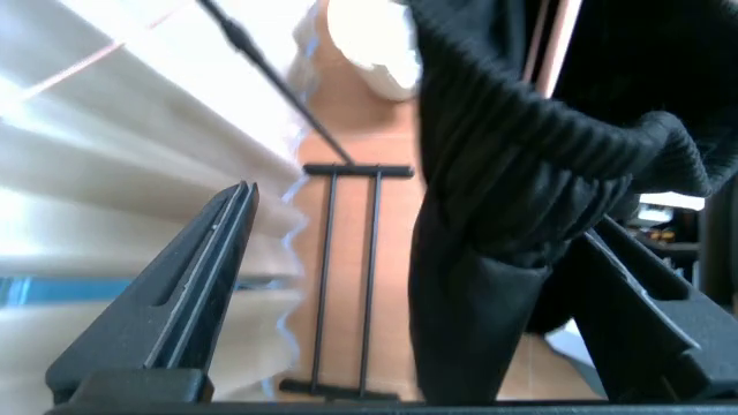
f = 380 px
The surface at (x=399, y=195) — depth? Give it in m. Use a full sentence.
Relative to the camera, the surface at (x=399, y=195) sits at a depth of 1.33 m.

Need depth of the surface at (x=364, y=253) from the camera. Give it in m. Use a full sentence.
From the look of it, the surface at (x=364, y=253) is 1.32 m from the camera.

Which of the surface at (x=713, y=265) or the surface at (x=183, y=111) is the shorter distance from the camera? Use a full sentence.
Weighing the surface at (x=713, y=265) against the surface at (x=183, y=111) for camera distance, the nearer is the surface at (x=713, y=265).

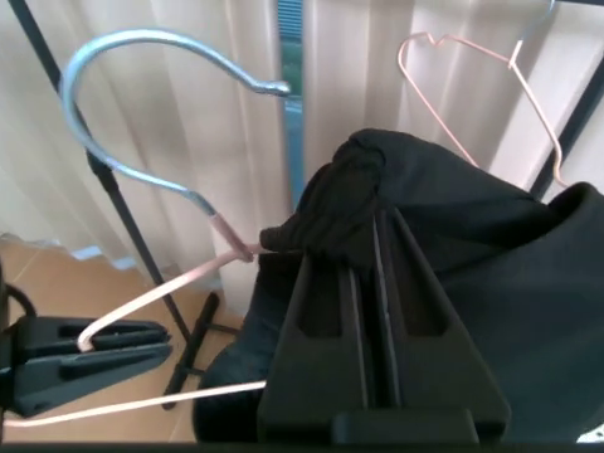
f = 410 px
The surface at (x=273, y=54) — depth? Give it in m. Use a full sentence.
Relative to the camera, the surface at (x=273, y=54) sits at a depth of 0.70 m.

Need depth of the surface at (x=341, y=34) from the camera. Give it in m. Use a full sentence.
From the look of it, the surface at (x=341, y=34) is 0.65 m from the camera.

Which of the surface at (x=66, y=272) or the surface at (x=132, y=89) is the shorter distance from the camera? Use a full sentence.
Weighing the surface at (x=66, y=272) against the surface at (x=132, y=89) for camera distance, the nearer is the surface at (x=132, y=89).

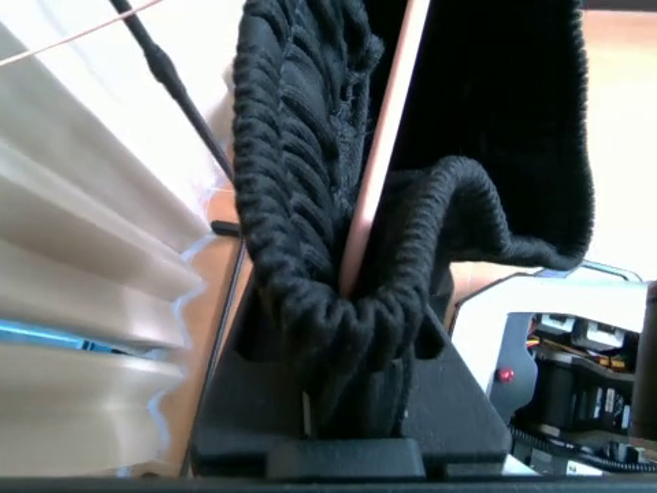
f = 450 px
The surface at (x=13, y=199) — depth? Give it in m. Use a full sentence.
Relative to the camera, the surface at (x=13, y=199) sits at a depth of 0.64 m.

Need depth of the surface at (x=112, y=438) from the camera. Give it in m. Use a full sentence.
From the look of it, the surface at (x=112, y=438) is 1.02 m from the camera.

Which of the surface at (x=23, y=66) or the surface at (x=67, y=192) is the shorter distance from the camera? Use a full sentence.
Weighing the surface at (x=23, y=66) against the surface at (x=67, y=192) for camera distance, the nearer is the surface at (x=23, y=66).

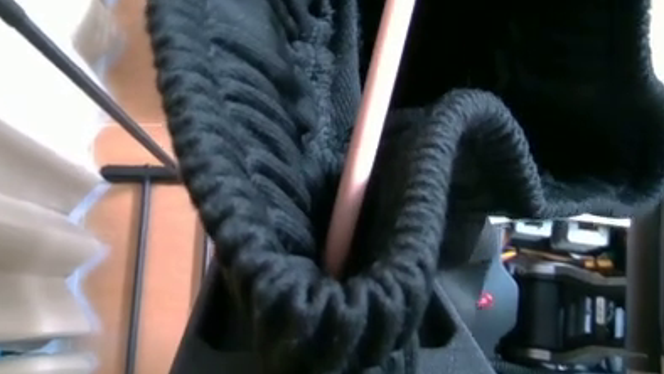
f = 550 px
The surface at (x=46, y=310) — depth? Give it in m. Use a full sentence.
Relative to the camera, the surface at (x=46, y=310) sits at a depth of 1.06 m.

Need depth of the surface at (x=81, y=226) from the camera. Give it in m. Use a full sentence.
From the look of it, the surface at (x=81, y=226) is 1.27 m from the camera.

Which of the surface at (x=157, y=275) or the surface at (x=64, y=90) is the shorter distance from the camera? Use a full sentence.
Weighing the surface at (x=157, y=275) against the surface at (x=64, y=90) for camera distance, the nearer is the surface at (x=64, y=90).

